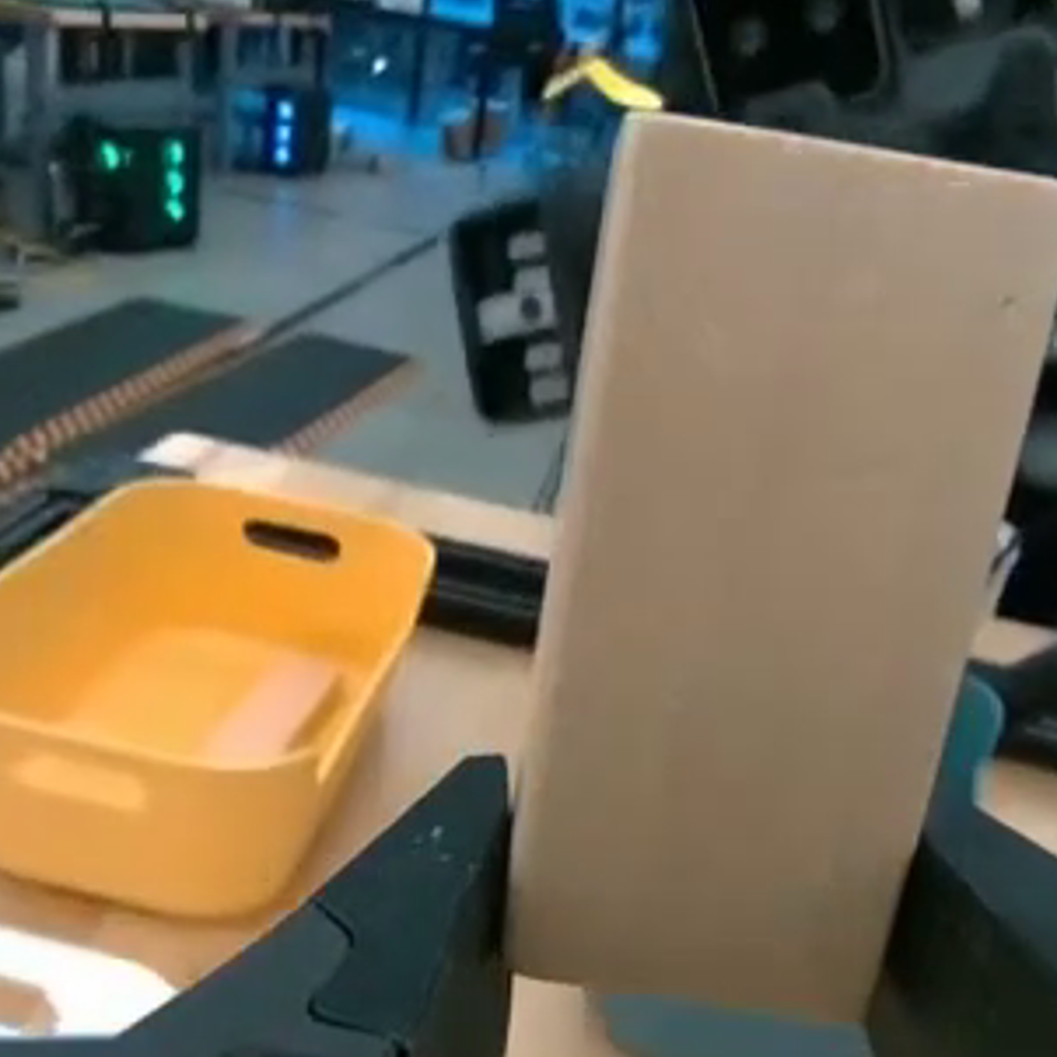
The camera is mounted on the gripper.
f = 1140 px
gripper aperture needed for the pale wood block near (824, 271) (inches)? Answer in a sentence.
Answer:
The estimated width of the pale wood block near (824, 271) is 1.2 inches.
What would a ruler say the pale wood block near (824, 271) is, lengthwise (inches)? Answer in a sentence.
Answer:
At full length, the pale wood block near (824, 271) measures close to 2.5 inches.
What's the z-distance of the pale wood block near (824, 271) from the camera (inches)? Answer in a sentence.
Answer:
The pale wood block near (824, 271) has a depth from the camera of 3.0 inches.
